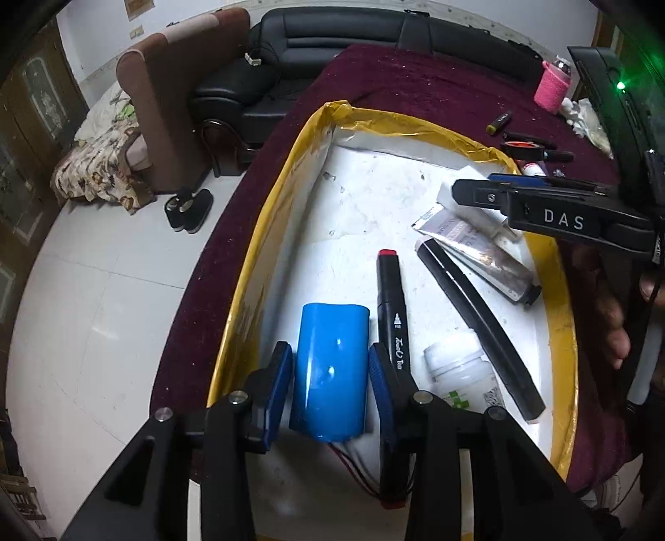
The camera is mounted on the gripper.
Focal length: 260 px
**Question:** please estimate depth for the point at column 444, row 130
**Answer:** 179 mm

**Question:** please estimate depth for the point at column 465, row 201
**Answer:** 151 mm

**Question:** please estimate depth for the point at column 409, row 231
**Answer:** 170 mm

**Question:** please estimate depth for the point at column 174, row 117
**Answer:** 819 mm

**Question:** please estimate depth for the point at column 284, row 378
**Answer:** 98 mm

